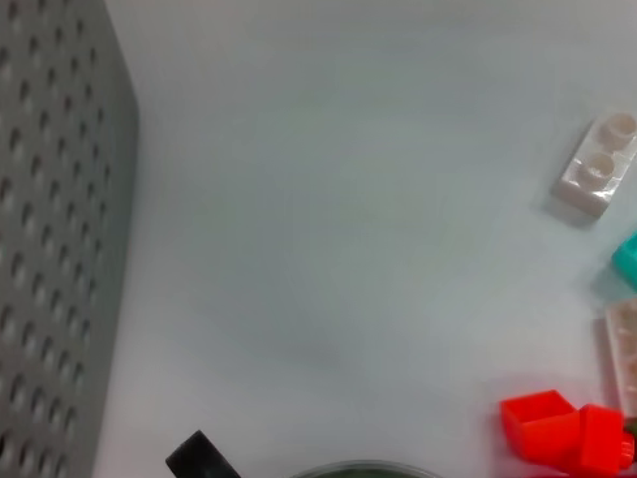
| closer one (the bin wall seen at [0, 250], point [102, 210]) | The bin wall seen at [0, 250]. |
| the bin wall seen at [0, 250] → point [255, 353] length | 9.2 centimetres. |
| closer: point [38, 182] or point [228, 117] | Point [38, 182]. |
